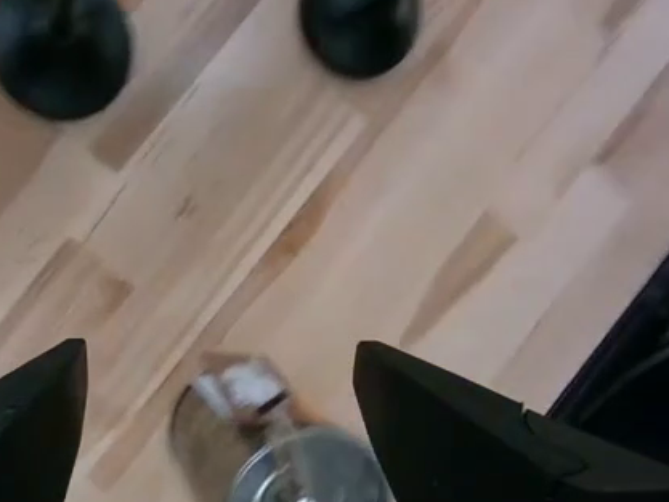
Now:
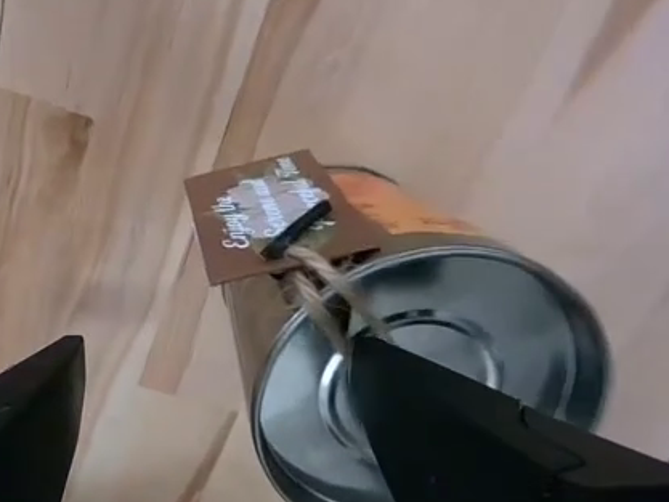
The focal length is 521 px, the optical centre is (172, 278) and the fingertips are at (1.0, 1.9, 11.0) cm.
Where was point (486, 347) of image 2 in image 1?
[340, 492]
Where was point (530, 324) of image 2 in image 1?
[360, 485]
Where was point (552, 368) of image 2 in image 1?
out of view
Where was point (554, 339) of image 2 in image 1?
[374, 496]
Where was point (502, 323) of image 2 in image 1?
[349, 483]
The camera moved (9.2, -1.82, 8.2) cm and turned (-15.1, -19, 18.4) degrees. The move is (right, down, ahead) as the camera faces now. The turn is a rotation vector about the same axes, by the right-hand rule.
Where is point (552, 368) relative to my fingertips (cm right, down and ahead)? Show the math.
In image 1: out of view, so can't triangulate
Depth by eye: about 11.4 cm
Right of the camera = (x - centre x) * depth / focal length = (552 - 172) * 11.4 / 521 = 8.3 cm
Down from the camera = (y - centre y) * depth / focal length = (368 - 278) * 11.4 / 521 = 2.0 cm
From the fingertips = (right, down, depth) - fingertips = (8.3, 2.0, 11.4) - (1.0, 1.9, 11.0) = (7.3, 0.1, 0.4) cm
Between the fingers? no
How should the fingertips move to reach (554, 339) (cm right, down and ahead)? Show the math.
In image 1: (374, 496)
Lens distortion: small
Corrected for the turn = (374, 496) rotated by (15.1, 19, -18.4) degrees = (639, 264)
Shift in x = 639 - 554 = 85 px
Pixels from centre = 639 - 172 = 467 px
Depth = (focal length * move right - pixels from centre * move ahead) / shift = (521 * 9.2 - 467 * 8.2) / 85 = (4793.2 - 3829.4) / 85 = 963.8 / 85 = 11.3 cm
Right of the camera = (x - centre x) * depth / focal length = (554 - 172) * 11.3 / 521 = 8.3 cm
Down from the camera = (y - centre y) * depth / focal length = (339 - 278) * 11.3 / 521 = 1.3 cm
From the fingertips = (right, down, depth) - fingertips = (8.3, 1.3, 11.3) - (1.0, 1.9, 11.0) = (7.3, -0.6, 0.3) cm
Between the fingers? no
